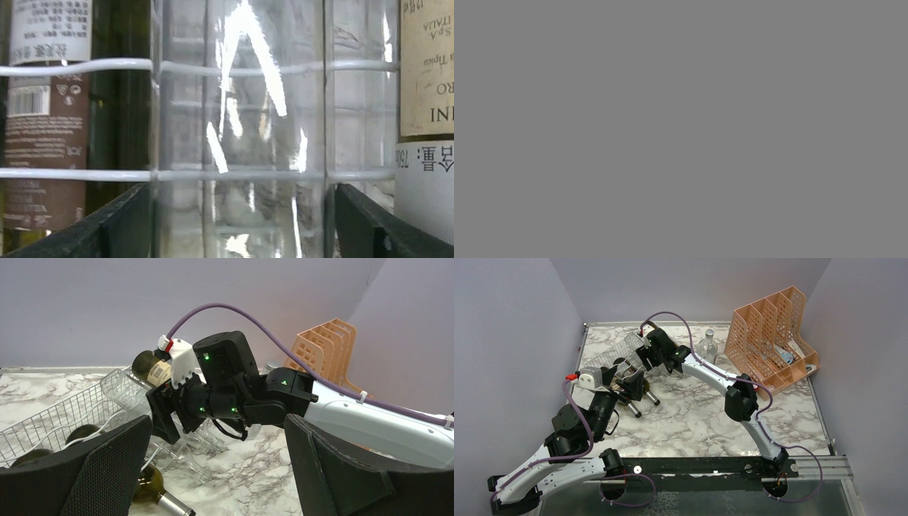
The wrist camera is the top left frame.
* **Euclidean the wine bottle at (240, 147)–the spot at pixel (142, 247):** 53 millimetres
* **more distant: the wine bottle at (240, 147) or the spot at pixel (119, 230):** the wine bottle at (240, 147)
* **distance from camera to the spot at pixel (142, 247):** 134 millimetres
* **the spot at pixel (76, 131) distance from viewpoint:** 200 millimetres
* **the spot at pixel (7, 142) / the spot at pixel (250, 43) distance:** 129 millimetres
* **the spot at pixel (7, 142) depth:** 208 millimetres
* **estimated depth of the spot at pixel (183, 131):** 168 millimetres
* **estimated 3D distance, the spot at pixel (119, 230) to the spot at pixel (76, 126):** 102 millimetres
